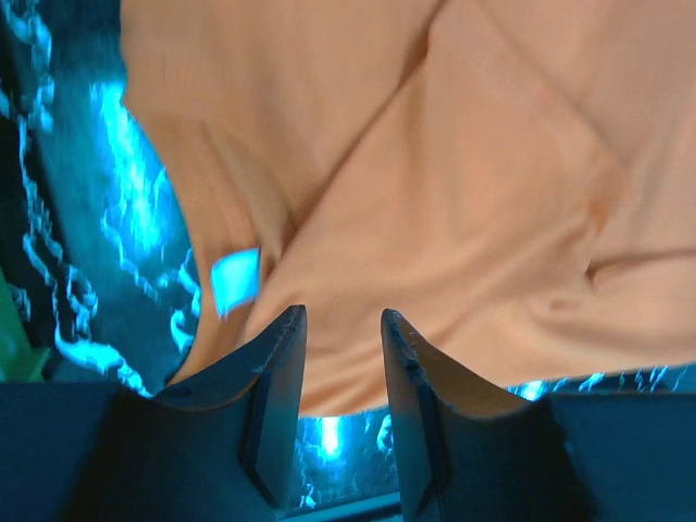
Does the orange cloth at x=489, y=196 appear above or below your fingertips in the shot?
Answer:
Above
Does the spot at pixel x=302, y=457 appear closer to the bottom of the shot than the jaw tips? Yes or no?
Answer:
Yes
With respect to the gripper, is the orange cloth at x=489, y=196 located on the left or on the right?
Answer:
right
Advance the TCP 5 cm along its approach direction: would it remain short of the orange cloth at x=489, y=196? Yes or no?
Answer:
Yes
